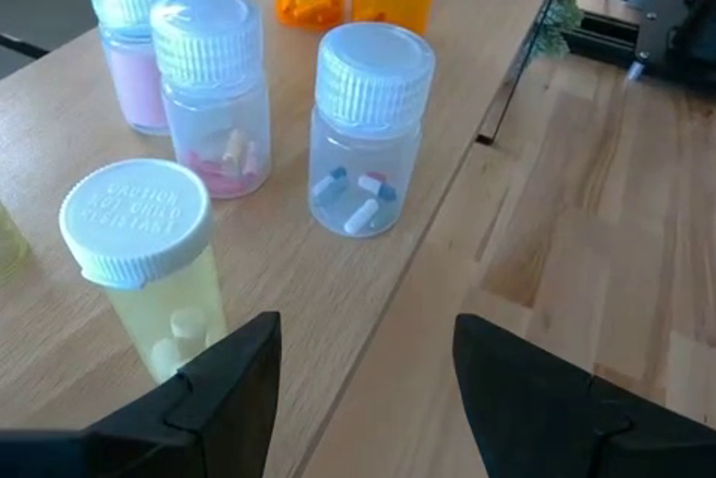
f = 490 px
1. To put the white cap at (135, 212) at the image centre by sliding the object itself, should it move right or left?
right
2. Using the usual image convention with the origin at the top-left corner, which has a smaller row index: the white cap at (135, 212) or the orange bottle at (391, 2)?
the orange bottle
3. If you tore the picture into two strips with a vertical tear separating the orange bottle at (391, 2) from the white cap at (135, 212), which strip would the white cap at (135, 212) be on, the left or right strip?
left
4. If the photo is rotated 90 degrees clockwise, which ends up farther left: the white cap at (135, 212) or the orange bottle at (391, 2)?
the white cap
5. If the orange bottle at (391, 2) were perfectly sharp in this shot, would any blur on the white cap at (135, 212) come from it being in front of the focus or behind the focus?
in front of the focus
